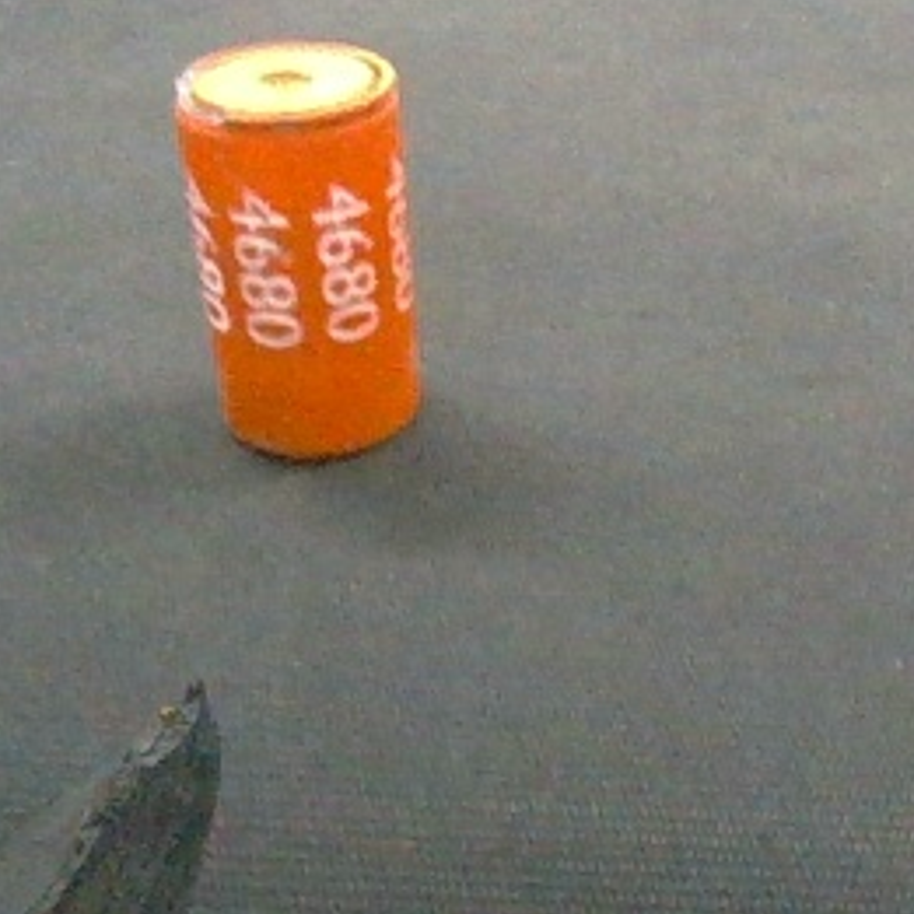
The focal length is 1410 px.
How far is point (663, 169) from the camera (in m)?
0.492
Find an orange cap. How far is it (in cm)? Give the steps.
Location: (299, 257)
Edges: (282, 45), (315, 457)
Size in the image = √((315 − 282)² + (457 − 45)²) = 413 px
True size ≈ 9.1 cm
Depth = focal length × true size / size in the image = 1410 × 9.1 / 413 = 31.1 cm
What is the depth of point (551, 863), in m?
0.229
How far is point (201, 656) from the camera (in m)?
0.263
